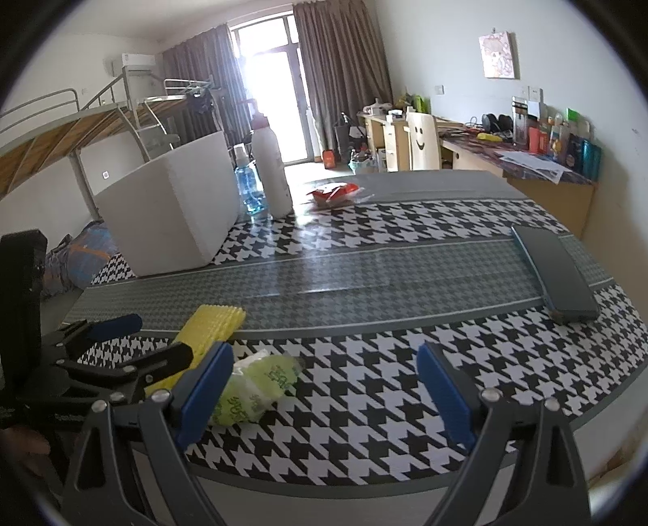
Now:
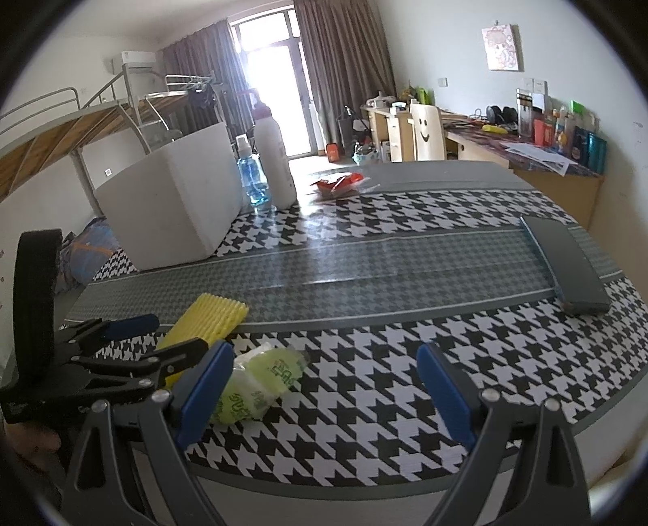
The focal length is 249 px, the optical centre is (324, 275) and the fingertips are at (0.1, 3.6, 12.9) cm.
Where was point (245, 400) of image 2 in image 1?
[243, 403]
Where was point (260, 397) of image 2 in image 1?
[257, 400]
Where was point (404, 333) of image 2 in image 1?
[395, 340]
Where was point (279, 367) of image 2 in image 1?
[275, 372]
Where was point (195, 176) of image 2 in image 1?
[194, 184]
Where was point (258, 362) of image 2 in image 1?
[255, 367]
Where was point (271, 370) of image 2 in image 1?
[268, 375]
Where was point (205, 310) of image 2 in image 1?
[203, 317]
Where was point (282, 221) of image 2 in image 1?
[278, 231]
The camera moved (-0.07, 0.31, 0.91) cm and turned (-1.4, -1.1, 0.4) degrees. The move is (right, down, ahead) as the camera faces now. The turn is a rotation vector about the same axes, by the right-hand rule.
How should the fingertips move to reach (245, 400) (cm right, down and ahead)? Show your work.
Same point in image 1: (243, 403)
Lens distortion: too large to triangulate
Estimated depth ≈ 13.0 cm
Right of the camera ≈ -4.7 cm
Down from the camera ≈ 7.5 cm
Offset = (right, down, depth) − fingertips = (-4.7, 7.5, 13.0) − (0.1, 3.6, 12.9) = (-4.8, 3.9, 0.1) cm
Is that point where the fingertips would close? no
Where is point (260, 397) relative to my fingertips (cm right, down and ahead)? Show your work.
Same point in image 1: (257, 400)
Lens distortion: too large to triangulate
Estimated depth ≈ 13.1 cm
Right of the camera ≈ -3.8 cm
Down from the camera ≈ 7.2 cm
Offset = (right, down, depth) − fingertips = (-3.8, 7.2, 13.1) − (0.1, 3.6, 12.9) = (-3.9, 3.6, 0.2) cm
Is that point where the fingertips would close? no
